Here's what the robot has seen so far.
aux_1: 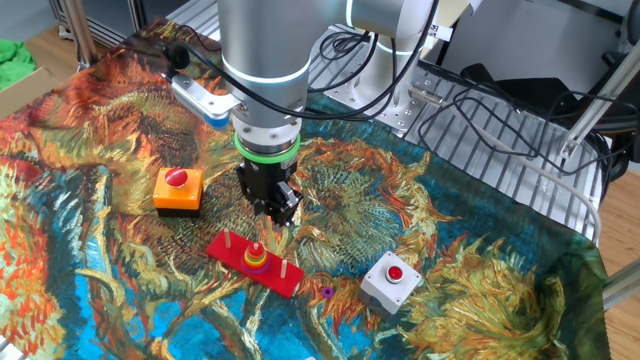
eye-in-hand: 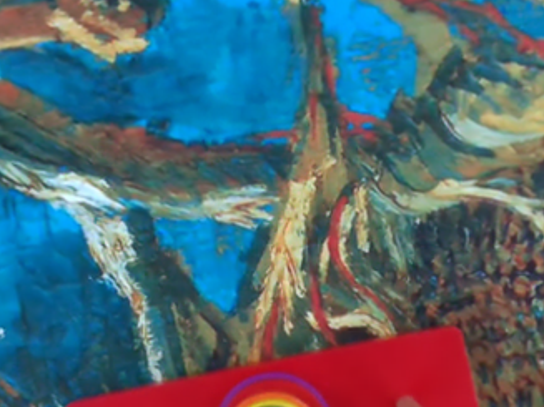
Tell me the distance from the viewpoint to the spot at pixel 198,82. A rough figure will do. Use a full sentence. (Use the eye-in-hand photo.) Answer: Relative to the camera, the spot at pixel 198,82 sits at a depth of 34 cm.
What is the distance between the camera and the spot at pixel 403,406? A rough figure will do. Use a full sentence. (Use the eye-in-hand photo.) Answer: Measured from the camera, the spot at pixel 403,406 is 32 cm away.
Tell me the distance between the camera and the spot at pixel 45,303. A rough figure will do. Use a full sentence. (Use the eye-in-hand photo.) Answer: Measured from the camera, the spot at pixel 45,303 is 34 cm away.
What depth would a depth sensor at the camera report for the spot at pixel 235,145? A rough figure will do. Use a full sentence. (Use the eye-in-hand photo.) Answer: The distance from the camera to the spot at pixel 235,145 comes out to 34 cm.
